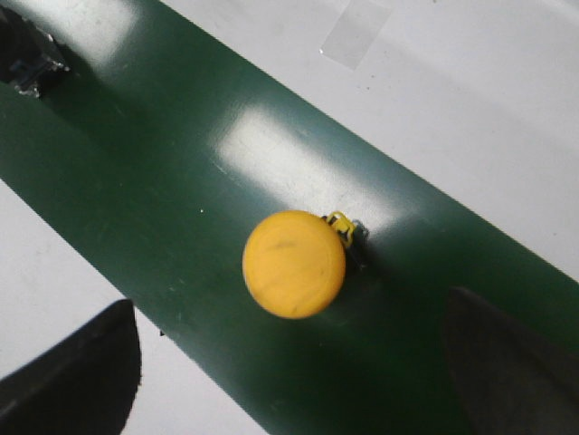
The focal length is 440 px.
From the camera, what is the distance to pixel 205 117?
0.251m

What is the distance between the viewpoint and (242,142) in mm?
244

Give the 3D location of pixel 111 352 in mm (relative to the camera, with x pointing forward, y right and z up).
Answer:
(97, -39, -31)

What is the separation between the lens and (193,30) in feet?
0.852

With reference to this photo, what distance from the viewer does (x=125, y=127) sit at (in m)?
0.262

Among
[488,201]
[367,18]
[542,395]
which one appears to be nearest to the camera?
[542,395]

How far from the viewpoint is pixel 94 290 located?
326mm

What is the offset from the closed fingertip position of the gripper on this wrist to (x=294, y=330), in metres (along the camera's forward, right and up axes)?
(0.108, 0.000, -0.030)

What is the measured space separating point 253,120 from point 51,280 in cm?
20.7

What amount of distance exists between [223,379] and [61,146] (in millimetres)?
168

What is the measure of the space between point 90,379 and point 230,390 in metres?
0.154

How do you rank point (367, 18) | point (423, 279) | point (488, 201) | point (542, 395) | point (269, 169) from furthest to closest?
point (367, 18) > point (488, 201) > point (269, 169) > point (423, 279) > point (542, 395)

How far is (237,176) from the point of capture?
24.2cm

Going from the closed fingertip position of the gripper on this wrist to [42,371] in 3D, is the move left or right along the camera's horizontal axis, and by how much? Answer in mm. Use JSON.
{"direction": "left", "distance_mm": 46}

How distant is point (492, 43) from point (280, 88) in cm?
14.5

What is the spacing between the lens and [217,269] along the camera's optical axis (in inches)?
9.40

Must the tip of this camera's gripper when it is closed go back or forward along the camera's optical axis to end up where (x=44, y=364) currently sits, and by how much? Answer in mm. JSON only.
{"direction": "back", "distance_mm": 35}

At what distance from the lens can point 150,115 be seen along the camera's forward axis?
0.852ft

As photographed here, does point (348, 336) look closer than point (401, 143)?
Yes

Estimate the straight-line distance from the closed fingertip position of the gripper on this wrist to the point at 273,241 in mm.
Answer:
47

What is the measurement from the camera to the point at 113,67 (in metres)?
0.269

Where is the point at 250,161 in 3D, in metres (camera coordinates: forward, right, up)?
(0.241, -0.023, 0.025)

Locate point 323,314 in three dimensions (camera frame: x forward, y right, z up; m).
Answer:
(0.222, 0.015, -0.053)

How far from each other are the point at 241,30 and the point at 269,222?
188mm

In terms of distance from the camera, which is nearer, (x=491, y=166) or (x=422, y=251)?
(x=422, y=251)

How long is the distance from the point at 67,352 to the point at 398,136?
23.1 cm

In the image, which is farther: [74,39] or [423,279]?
[74,39]
